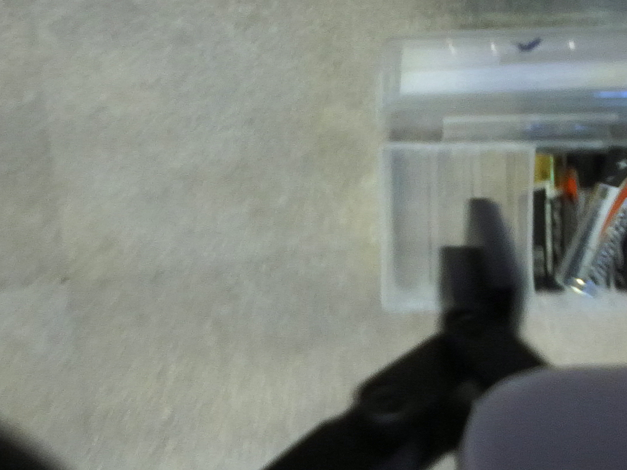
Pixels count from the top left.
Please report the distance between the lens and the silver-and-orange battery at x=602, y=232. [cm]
19.1
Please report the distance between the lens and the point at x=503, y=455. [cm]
6.9
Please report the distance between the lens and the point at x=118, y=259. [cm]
23.9
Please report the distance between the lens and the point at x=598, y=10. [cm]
21.2
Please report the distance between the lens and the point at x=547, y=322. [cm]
22.3
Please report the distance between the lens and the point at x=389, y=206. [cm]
22.6
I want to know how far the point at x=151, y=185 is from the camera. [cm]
23.5
